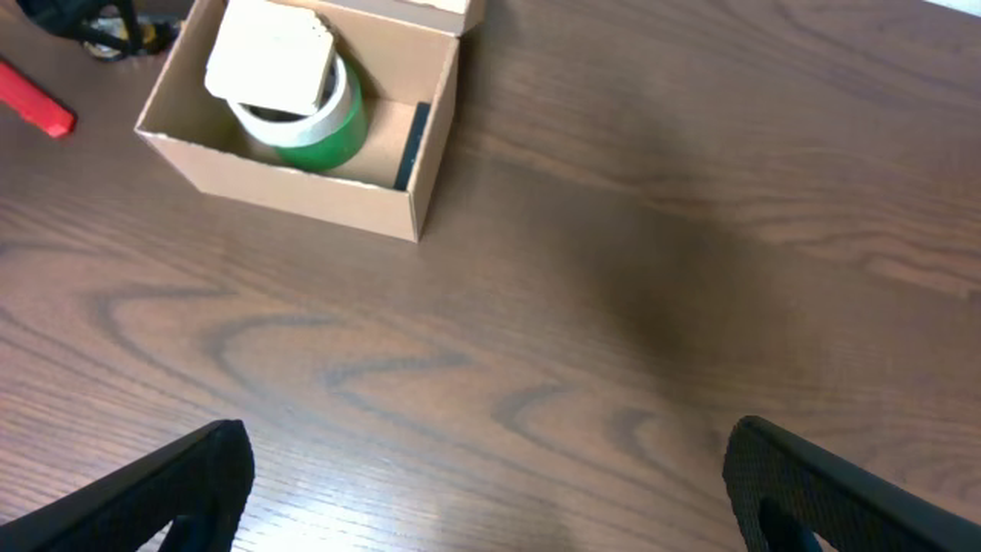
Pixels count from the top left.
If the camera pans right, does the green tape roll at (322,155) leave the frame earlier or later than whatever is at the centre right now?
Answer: Earlier.
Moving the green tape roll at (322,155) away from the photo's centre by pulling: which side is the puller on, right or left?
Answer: Left.
